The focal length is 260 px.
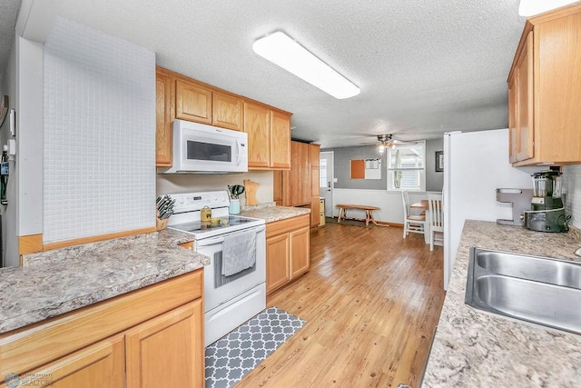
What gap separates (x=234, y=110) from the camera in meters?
2.65

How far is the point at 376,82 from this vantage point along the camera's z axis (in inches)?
92.2

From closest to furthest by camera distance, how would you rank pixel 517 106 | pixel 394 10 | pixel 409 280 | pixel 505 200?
pixel 394 10, pixel 517 106, pixel 505 200, pixel 409 280

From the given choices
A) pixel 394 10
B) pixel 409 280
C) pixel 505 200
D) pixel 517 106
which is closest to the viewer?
pixel 394 10

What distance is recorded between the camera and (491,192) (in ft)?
8.05

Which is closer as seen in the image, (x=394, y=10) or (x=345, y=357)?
(x=394, y=10)

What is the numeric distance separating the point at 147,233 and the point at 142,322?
791mm

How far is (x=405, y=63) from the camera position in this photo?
196 cm

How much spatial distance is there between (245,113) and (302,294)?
2060 millimetres

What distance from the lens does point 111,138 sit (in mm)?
1604

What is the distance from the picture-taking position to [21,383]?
2.76 ft

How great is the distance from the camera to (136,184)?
1727mm

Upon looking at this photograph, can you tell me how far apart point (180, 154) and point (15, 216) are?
101 cm

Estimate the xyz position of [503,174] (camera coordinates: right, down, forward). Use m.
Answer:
(2.00, -0.19, 2.40)

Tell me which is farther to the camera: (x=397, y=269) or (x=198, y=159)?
(x=397, y=269)

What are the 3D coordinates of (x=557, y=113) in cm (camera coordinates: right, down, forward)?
(129, -39, 123)

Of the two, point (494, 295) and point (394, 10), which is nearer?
point (494, 295)

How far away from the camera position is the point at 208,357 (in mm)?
1827

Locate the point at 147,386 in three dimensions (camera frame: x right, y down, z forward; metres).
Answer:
(-0.65, 0.88, 1.17)

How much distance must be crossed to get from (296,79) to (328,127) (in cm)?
226

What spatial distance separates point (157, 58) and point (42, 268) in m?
1.53

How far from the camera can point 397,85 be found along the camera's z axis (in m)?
2.43

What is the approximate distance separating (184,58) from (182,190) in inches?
46.8
